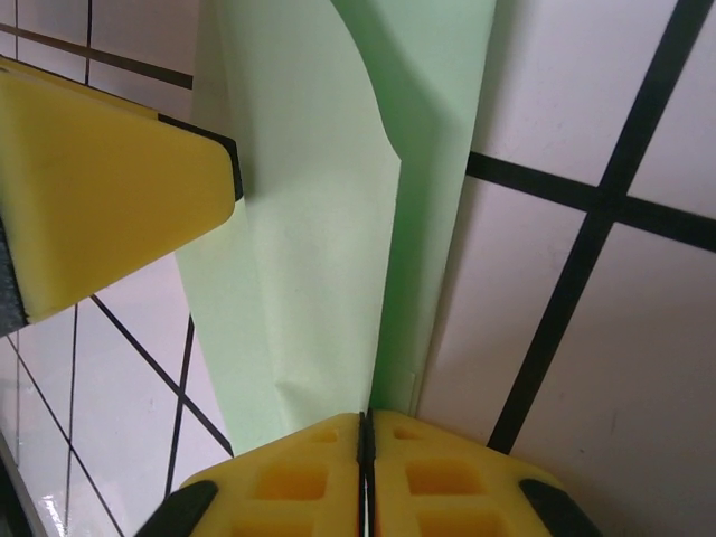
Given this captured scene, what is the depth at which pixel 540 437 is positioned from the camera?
0.240ft

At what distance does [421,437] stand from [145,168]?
65 mm

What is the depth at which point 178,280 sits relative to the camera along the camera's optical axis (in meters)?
0.15

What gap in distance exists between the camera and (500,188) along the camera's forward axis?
7.3 centimetres

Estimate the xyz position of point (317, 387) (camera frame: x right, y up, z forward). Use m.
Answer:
(-0.009, -0.026, 0.100)

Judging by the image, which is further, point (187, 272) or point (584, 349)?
point (187, 272)

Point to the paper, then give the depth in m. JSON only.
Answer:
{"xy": [313, 257], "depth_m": 0.096}

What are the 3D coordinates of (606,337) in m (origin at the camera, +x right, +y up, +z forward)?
(0.037, -0.010, 0.065)

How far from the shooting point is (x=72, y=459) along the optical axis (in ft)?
0.79

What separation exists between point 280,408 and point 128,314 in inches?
3.83

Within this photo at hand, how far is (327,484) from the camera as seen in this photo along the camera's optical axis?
2.52 inches

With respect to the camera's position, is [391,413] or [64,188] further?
[391,413]

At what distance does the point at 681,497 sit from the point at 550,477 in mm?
17

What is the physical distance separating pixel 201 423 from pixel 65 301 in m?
0.09

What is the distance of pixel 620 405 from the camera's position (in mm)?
65

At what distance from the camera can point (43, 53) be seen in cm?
20.9

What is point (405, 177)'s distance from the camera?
8.0cm

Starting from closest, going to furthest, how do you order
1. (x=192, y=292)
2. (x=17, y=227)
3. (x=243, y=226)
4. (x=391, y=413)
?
(x=17, y=227)
(x=391, y=413)
(x=243, y=226)
(x=192, y=292)
